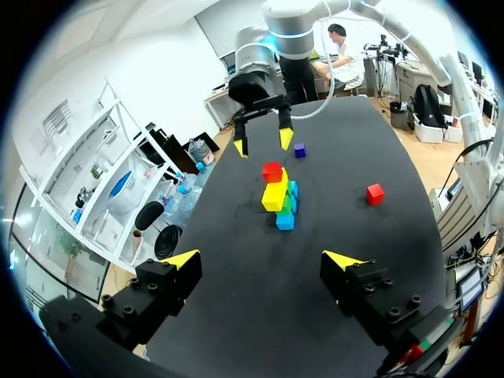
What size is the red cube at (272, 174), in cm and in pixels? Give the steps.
Actual size ≈ 3.9 cm
Endpoints: (272, 162), (272, 182)
Size in pixels = 182 - 162 = 20 px
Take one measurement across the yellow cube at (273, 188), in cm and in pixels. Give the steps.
Actual size ≈ 3.8 cm
Endpoints: (266, 186), (285, 192)
Size in pixels = sqrt((285 - 266)^2 + (192 - 186)^2) = 20 px
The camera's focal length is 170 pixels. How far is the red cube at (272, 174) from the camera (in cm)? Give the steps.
Distance from the camera = focal length * actual size / size in pixels = 170 * 3.9 / 20 = 33.1 cm
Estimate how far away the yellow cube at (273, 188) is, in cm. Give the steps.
Distance from the camera = focal length * actual size / size in pixels = 170 * 3.8 / 20 = 32.3 cm
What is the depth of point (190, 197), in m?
1.27
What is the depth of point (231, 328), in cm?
24.1
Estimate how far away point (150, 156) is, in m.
1.64
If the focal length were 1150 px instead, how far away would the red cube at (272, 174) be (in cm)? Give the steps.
Distance from the camera = focal length * actual size / size in pixels = 1150 * 3.9 / 20 = 224.2 cm
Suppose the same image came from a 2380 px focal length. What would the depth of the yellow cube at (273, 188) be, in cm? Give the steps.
Distance from the camera = focal length * actual size / size in pixels = 2380 * 3.8 / 20 = 452.2 cm
